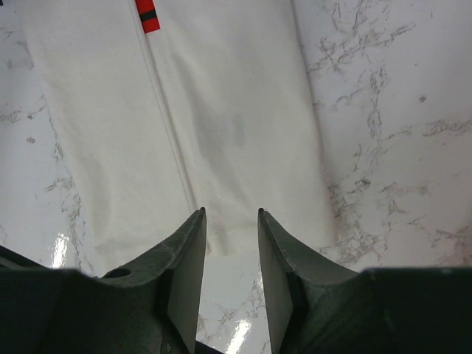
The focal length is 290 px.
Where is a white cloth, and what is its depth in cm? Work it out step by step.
Location: (179, 118)
Edge pixels: (61, 142), (310, 100)
Size in the image = √((310 − 61)² + (142 − 100)²) = 253 px
Actual size ≈ 25.4 cm
Distance from the camera = focal length × actual size ÷ size in the image = 290 × 25.4 ÷ 253 = 29.1 cm
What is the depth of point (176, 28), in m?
0.258
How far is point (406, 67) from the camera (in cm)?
23.2
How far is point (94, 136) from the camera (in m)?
0.293
